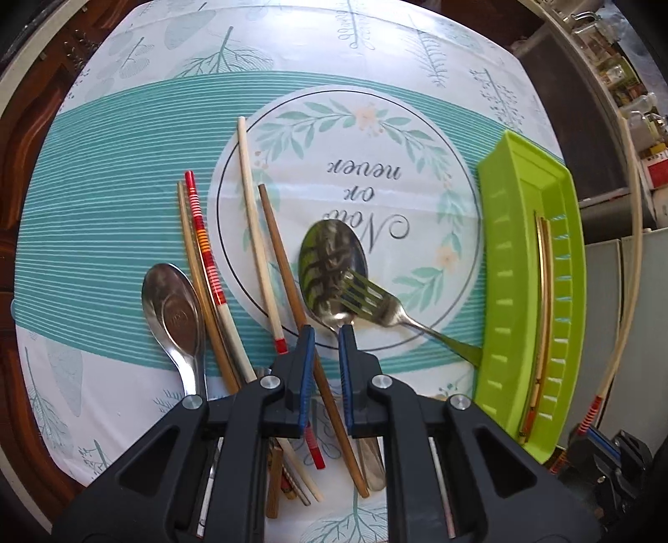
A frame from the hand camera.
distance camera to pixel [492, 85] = 215 millimeters.
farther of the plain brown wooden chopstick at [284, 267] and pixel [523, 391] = Pixel [523, 391].
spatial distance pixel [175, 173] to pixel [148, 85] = 114 millimeters.
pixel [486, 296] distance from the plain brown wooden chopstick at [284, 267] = 152 millimeters.
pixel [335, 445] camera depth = 144 millimeters.
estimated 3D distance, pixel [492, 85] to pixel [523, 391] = 350 millimeters.
